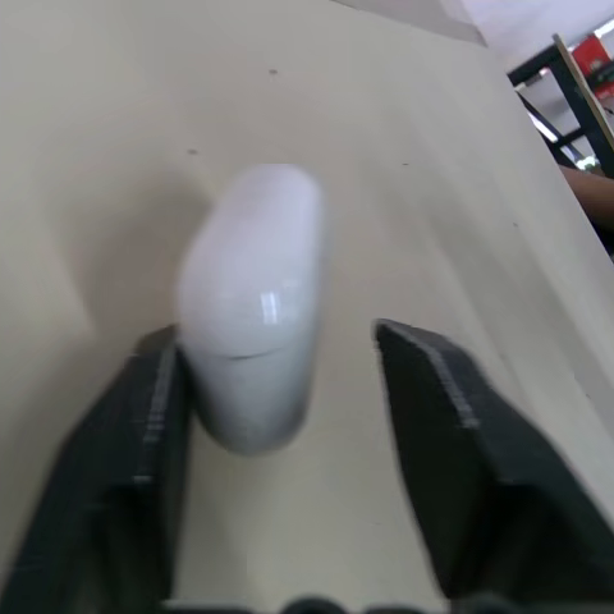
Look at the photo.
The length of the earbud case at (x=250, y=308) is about 5.7 centimetres.
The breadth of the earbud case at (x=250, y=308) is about 2.4 centimetres.
